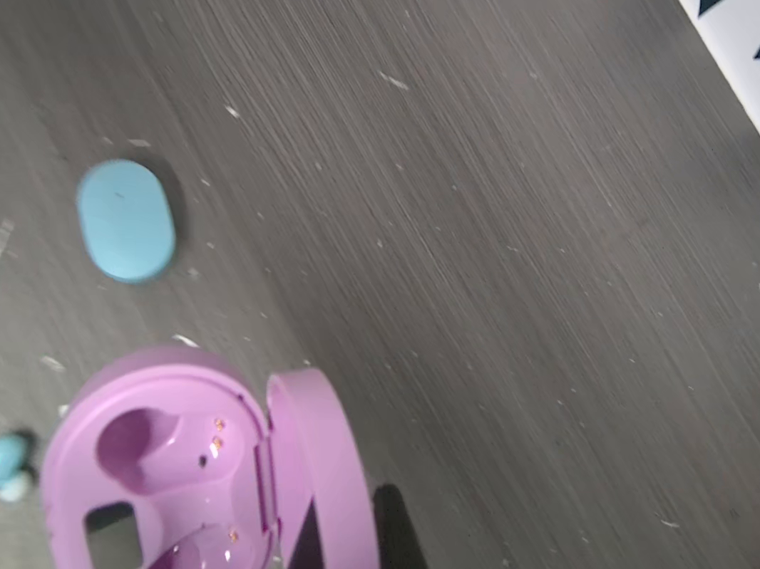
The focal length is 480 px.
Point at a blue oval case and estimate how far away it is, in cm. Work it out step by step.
Pixel: (123, 204)
Edges: (111, 161), (141, 281)
Apparent span = √((141 - 111)² + (281 - 161)²) = 124 px
Physical span ≈ 5.8 cm
Depth = focal length · physical span / apparent span = 480 · 5.8 / 124 = 22.5 cm
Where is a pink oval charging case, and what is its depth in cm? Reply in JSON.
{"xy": [166, 441], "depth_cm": 9.8}
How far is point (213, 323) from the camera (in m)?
0.258
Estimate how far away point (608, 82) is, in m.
0.404
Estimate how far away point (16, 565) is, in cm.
21.1
